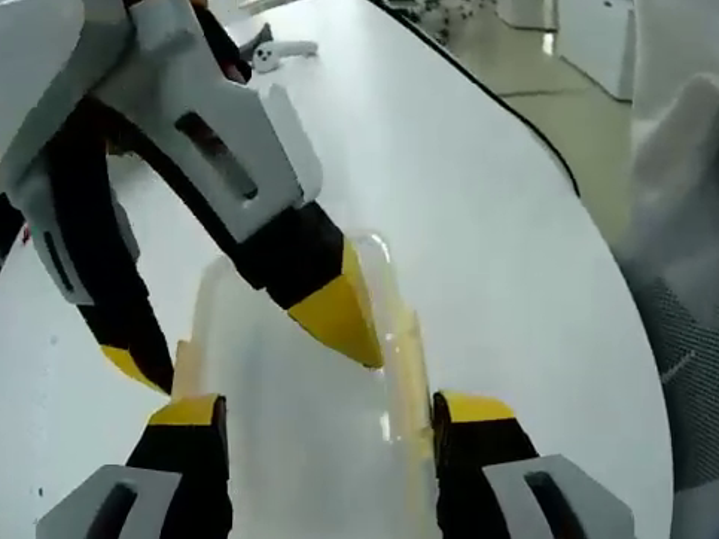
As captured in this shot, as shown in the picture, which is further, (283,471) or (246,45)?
(246,45)

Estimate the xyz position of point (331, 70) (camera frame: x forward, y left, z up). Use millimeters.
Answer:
(460, 42, 337)

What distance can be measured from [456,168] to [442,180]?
0.071ft

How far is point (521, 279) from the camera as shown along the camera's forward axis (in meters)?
0.209

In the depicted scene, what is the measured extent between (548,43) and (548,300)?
341.8cm

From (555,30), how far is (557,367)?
3863mm

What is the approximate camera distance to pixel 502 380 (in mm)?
176

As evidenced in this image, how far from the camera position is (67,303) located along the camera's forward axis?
0.963 ft

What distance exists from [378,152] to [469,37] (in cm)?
307.9

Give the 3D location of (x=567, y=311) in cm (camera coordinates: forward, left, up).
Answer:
(18.7, -14.8, -3.2)

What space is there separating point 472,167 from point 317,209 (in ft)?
0.796

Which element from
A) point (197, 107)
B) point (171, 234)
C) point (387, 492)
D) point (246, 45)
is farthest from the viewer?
point (246, 45)

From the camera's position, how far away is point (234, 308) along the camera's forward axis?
242 millimetres

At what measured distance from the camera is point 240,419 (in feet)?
0.631

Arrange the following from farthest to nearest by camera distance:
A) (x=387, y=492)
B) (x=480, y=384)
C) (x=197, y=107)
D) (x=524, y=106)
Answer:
(x=524, y=106) > (x=480, y=384) > (x=387, y=492) > (x=197, y=107)

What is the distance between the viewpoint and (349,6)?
78.7 cm

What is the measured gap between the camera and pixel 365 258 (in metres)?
0.242

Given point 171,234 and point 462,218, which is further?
point 171,234

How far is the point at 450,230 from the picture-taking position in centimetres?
24.3

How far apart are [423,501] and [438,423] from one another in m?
0.101

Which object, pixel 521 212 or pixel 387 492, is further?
pixel 521 212

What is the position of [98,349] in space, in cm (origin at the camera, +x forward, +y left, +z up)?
(24.4, 27.4, -9.1)

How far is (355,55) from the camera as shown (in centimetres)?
48.0
